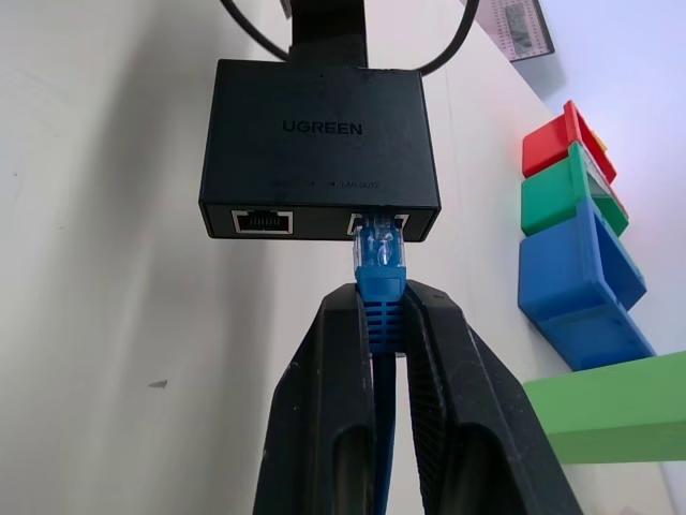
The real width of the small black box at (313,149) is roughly 6cm.
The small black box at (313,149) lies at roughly 11cm from the camera.
